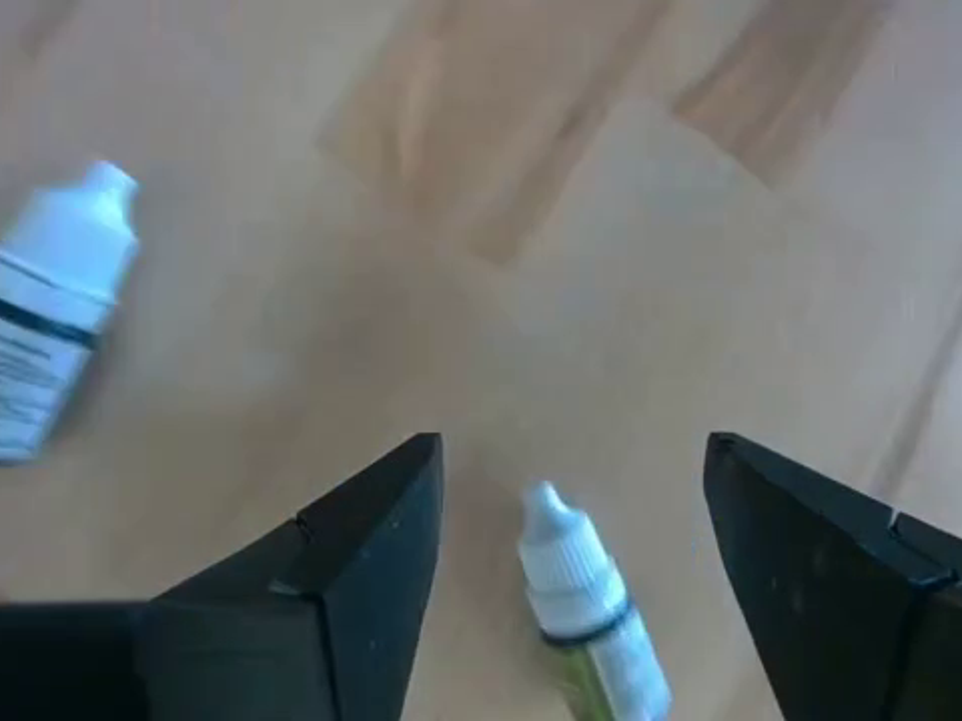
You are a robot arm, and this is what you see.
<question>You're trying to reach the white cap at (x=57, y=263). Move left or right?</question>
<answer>left</answer>
